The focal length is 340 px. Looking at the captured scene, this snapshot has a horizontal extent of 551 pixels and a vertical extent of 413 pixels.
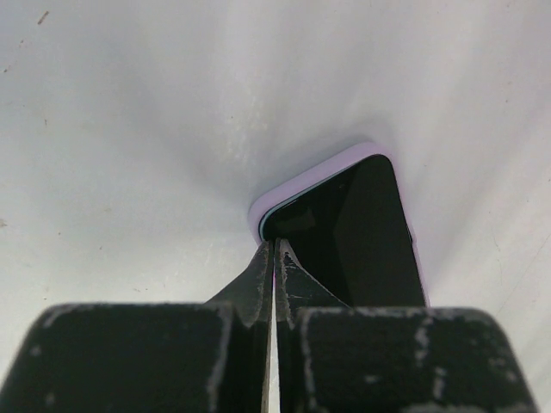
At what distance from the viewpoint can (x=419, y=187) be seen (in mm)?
182

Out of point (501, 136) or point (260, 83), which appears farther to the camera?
point (501, 136)

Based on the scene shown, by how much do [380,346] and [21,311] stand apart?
15.9cm

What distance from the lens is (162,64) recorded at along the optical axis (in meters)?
0.118

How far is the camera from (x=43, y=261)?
132mm

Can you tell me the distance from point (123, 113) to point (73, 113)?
16 millimetres

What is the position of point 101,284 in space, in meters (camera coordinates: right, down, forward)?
(-0.076, 0.034, 0.144)

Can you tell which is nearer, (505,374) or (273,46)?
(505,374)

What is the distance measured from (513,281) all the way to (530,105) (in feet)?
0.443

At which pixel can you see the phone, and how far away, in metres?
(362, 233), 0.169 metres

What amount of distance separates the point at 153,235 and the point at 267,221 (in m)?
0.049

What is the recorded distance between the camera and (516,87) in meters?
0.176

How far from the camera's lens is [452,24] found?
14.9cm

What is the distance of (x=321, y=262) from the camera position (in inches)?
6.52

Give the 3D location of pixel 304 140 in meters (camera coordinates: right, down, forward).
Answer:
(0.011, -0.028, 0.148)

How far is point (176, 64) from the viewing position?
119 millimetres

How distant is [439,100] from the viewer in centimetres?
16.3

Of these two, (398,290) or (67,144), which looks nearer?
(67,144)
